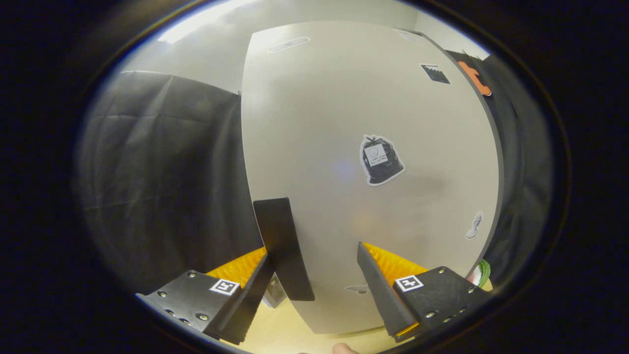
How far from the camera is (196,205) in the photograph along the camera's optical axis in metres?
0.541

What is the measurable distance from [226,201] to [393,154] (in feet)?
2.550

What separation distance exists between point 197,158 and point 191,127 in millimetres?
175

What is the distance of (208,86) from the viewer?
561 mm

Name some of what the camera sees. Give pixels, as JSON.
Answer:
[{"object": "light wooden floor", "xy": [285, 329]}, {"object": "flat black handle", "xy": [282, 246]}, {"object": "shoe cabinet door", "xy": [354, 123]}]

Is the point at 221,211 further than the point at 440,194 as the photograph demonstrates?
Yes

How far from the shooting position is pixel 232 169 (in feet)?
2.532

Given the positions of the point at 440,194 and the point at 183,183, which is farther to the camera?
the point at 183,183

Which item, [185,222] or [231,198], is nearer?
[185,222]

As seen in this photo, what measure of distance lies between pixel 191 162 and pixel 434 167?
31.11 inches

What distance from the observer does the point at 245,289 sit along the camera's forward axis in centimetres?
7.4

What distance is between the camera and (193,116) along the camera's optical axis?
52.1 centimetres

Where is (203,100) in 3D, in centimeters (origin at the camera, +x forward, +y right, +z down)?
(55.8, -59.3, -49.3)

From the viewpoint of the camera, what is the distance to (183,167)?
0.493m

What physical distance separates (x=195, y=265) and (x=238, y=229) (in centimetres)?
33.7

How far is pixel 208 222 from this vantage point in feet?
1.911

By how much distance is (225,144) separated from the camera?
72.5cm

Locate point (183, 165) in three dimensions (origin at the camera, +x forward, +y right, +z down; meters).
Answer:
(0.493, -0.568, -0.084)
